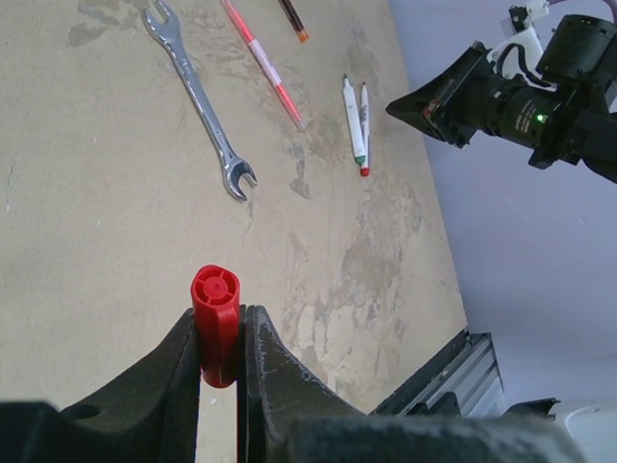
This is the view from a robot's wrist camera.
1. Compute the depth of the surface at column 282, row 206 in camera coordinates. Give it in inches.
18.0 in
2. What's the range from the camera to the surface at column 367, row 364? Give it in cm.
52.6 cm
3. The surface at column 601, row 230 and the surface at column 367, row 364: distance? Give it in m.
0.415 m
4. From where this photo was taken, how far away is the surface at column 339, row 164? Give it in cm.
55.6 cm
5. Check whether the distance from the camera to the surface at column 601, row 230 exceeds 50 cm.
yes
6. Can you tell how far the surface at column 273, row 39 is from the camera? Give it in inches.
19.6 in
